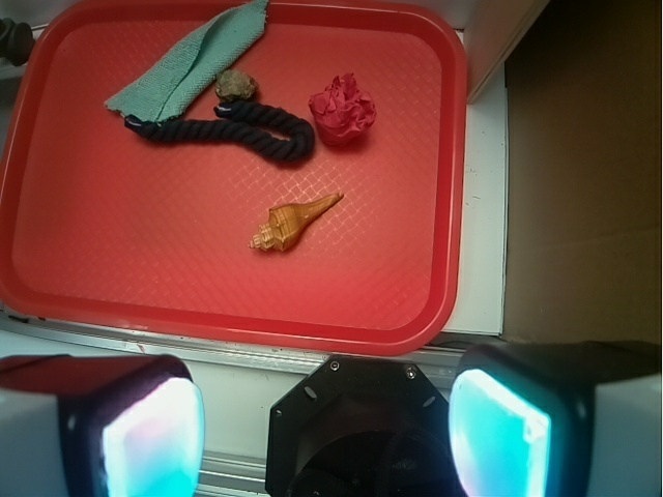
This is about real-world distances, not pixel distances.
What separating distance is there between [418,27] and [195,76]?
20.9cm

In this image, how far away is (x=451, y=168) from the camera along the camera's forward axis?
28.6 centimetres

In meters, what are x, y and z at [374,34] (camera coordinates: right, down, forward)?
(0.055, -0.204, 0.308)

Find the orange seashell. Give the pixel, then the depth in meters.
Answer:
[293, 221], 0.273 meters

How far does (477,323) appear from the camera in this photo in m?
0.28

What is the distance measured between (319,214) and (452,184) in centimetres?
11.4

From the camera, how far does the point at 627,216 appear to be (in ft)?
0.57

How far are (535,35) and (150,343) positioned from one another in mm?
416

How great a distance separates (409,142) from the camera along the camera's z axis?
29.9cm

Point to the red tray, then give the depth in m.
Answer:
(62,258), 0.299 m

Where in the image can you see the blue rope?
(234, 132)

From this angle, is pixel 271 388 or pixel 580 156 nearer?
pixel 580 156

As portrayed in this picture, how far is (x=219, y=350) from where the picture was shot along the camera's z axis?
287 mm

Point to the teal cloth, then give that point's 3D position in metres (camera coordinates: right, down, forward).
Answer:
(193,62), at (-0.112, -0.175, 0.304)

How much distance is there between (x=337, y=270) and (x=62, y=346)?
0.26m

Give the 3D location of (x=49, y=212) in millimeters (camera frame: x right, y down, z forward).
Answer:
(-248, -38, 303)

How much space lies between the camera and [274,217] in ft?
0.89

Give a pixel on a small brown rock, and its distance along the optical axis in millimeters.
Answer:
[236, 84], 283 millimeters

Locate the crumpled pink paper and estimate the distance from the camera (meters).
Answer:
[341, 108], 0.259 meters

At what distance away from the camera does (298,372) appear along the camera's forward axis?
28.3 centimetres

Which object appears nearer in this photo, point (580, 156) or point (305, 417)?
point (580, 156)

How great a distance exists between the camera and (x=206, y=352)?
28.7cm
